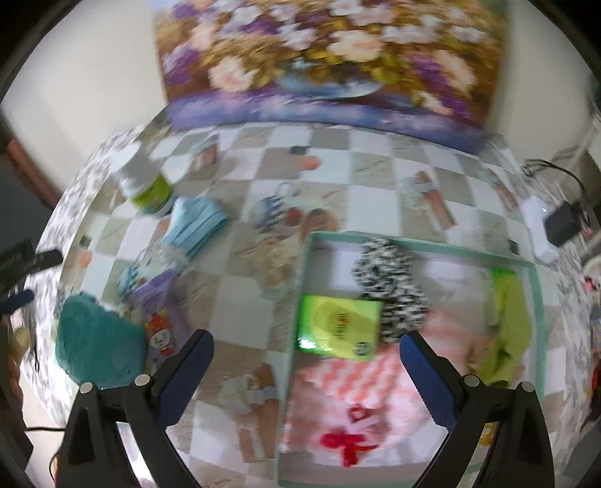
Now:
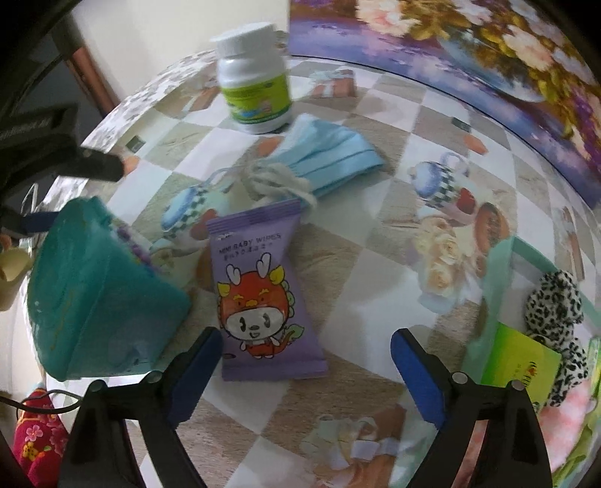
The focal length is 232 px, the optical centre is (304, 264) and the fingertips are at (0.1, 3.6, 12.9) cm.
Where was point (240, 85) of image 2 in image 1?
[136, 194]
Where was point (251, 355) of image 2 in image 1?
[164, 356]
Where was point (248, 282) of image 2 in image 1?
[154, 318]
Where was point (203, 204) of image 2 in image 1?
[138, 275]
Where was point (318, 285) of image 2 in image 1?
[202, 304]
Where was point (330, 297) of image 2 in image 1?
[209, 309]
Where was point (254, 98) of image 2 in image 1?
[146, 199]
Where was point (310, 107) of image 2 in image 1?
[186, 186]
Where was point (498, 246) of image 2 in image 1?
[308, 243]
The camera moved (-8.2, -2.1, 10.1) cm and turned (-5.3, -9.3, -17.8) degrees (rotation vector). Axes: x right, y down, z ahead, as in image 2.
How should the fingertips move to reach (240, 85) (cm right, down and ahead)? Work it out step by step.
Match in image 1: (136, 194)
Lens distortion: too large to triangulate
Depth ≈ 13.4 cm
Right of the camera ≈ -4.9 cm
Down from the camera ≈ -13.9 cm
Offset = (right, down, depth) − fingertips = (-4.9, -13.9, 13.4) − (0.1, 3.6, 12.9) = (-5.0, -17.5, 0.5) cm
Between the fingers? no
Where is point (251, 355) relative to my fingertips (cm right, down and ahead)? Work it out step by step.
Match in image 1: (164, 356)
Lens distortion: large, but it has little effect on this depth
Corrected for the turn = (164, 356) rotated by (5.3, 9.3, 17.8) degrees = (198, 289)
Parallax in y = 289 − 355 = -66 px
Pixels from centre = 289 − 264 = 25 px
Depth = (focal length × move down − pixels from centre × move ahead) / parallax = (232 × (-2.1) − 25 × 10.1) / (-66) = (-487.2 − 252.5) / (-66) = -739.7 / (-66) = 11.2 cm
Right of the camera ≈ -2.8 cm
Down from the camera ≈ 4.8 cm
Offset = (right, down, depth) − fingertips = (-2.8, 4.8, 11.2) − (0.1, 3.6, 12.9) = (-2.9, 1.2, -1.7) cm
Between the fingers? maybe
